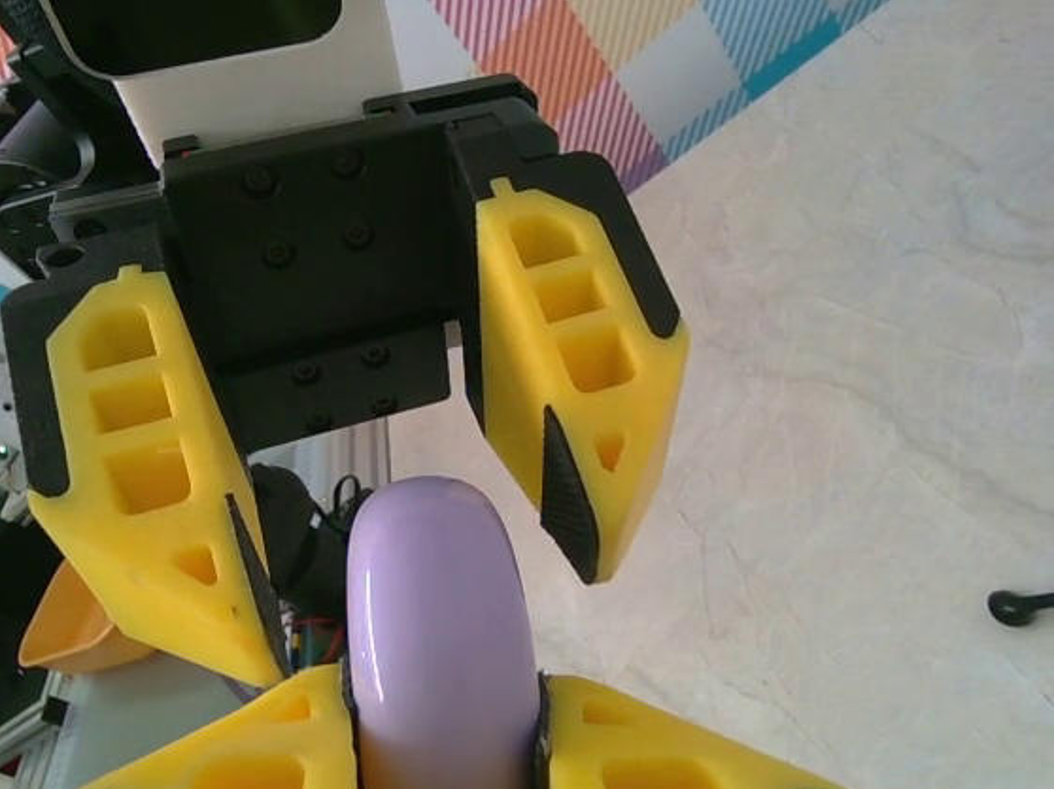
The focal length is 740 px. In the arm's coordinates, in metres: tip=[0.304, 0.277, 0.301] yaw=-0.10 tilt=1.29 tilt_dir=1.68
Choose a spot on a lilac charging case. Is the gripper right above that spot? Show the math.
Lilac charging case: at (435, 674)
Spot straight below the gripper: (454, 720)
Offset right in the image ≈ 0.012 m (as if seen from straight overhead; perspective puts the point's pixel left of the landing spot)
Offset up in the image ≈ -0.005 m (as if seen from straight overhead; perspective puts the point's pixel above the landing spot)
Image right, in the arm's axes = (cos(yaw), sin(yaw)) = (cos(-0.10), sin(-0.10)) = (0.995, -0.100)
Image up, in the arm's axes = (-sin(yaw), cos(yaw)) = (0.100, 0.995)
Move = offset right × image right + offset up × image up = 0.012 × (0.995, -0.100) + (-0.005) × (0.100, 0.995) = (0.011, -0.006) m
New position = tip + move = (0.304, 0.277) + (0.011, -0.006) = (0.315, 0.271) m
Distance to move = √(0.011² + (-0.006)²) = 0.013 m
Lined up (within 0.02 m)? 0.013 < 0.02, so yes
